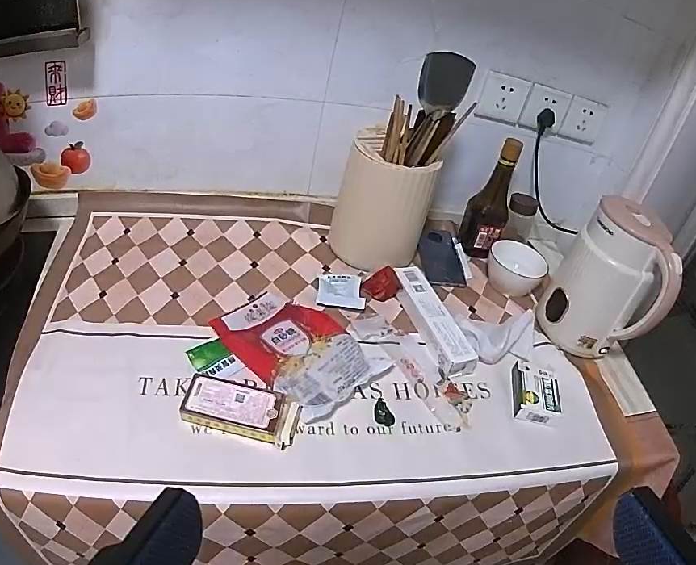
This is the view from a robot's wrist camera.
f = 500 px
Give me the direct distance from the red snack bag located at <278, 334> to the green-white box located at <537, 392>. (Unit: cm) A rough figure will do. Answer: 38 cm
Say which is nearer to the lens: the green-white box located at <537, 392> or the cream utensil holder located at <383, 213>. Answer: the green-white box
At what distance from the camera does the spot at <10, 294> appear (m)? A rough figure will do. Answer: 0.68 m
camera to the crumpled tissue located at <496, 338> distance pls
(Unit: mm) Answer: 757 mm
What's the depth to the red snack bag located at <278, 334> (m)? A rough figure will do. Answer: 0.70 m
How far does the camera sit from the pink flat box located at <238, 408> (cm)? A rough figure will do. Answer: 58 cm
